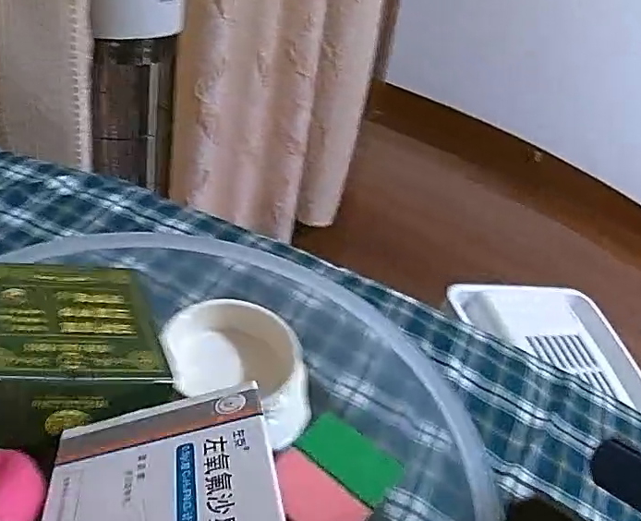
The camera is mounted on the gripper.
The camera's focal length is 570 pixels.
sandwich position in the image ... no sandwich in view
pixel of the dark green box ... (62,333)
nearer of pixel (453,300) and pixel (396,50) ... pixel (453,300)
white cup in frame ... Y
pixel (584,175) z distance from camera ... 2.305 meters
